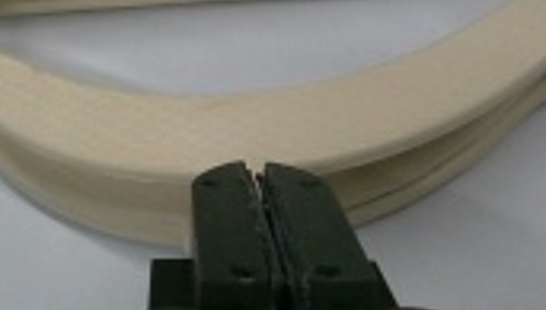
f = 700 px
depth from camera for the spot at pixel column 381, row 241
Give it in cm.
13.2 centimeters
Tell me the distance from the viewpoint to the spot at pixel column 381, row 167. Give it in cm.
11.6 centimeters
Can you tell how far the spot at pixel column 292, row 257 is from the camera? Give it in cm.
7.9 centimeters
